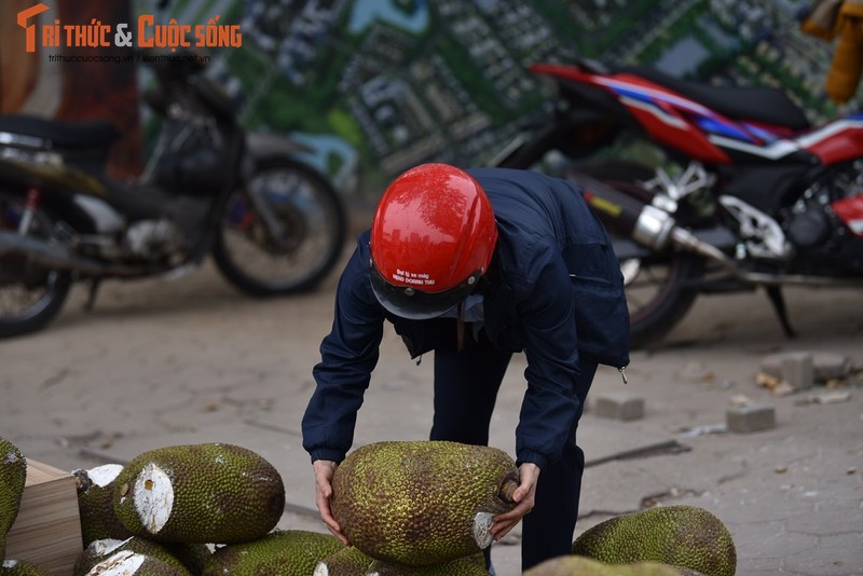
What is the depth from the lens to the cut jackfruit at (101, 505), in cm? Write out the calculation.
Edge pixels: (104, 464), (114, 539)
True span across the view ≈ 17.9 cm
Span in the image = √((114 − 104)² + (539 − 464)²) = 76 px
Focal length ≈ 1200 px
Distance = focal length × true span ÷ span in the image = 1200 × 17.9 ÷ 76 = 282.6 cm
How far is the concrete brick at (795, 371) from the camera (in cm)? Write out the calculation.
Edge pixels: (797, 352), (797, 390)
True span across the view ≈ 15.3 cm
Span in the image = 390 − 352 = 38 px
Distance = focal length × true span ÷ span in the image = 1200 × 15.3 ÷ 38 = 483.2 cm
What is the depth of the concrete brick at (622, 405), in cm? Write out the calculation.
Edge pixels: (593, 404), (645, 410)
True span across the view ≈ 19.9 cm
Span in the image = √((645 − 593)² + (410 − 404)²) = 52 px
Distance = focal length × true span ÷ span in the image = 1200 × 19.9 ÷ 52 = 459.2 cm
